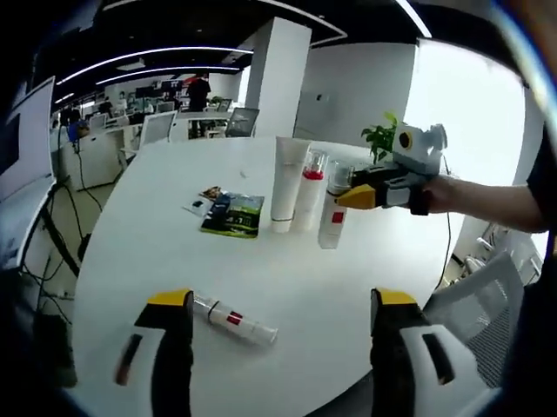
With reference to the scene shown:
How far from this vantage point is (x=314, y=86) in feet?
10.14

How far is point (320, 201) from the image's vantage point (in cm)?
50.9

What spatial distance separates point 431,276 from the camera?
0.978 ft

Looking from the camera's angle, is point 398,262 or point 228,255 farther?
point 398,262

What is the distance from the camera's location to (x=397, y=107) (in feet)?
6.30

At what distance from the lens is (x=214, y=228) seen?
345 millimetres

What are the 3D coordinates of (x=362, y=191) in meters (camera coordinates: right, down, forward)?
(0.095, -0.020, 0.201)

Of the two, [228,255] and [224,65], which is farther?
[224,65]

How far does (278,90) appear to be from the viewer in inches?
97.39

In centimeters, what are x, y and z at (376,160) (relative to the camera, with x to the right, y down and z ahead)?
(56.0, -28.7, 95.9)

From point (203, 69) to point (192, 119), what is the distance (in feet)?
15.06

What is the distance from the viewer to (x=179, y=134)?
190.5 centimetres

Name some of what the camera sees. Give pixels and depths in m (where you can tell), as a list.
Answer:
- red label [338,216]: 0.229 m
- potted plant [383,138]: 0.903 m
- red-capped pump bottle [311,193]: 0.338 m
- mesh chair [474,290]
- round white table [138,225]: 0.308 m
- dark printed packet [232,215]: 0.389 m

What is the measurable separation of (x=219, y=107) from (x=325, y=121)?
2.24m

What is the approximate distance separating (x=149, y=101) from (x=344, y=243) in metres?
5.50

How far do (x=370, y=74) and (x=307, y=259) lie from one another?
3142 millimetres

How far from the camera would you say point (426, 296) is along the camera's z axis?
0.826ft

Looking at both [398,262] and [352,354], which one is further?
[398,262]
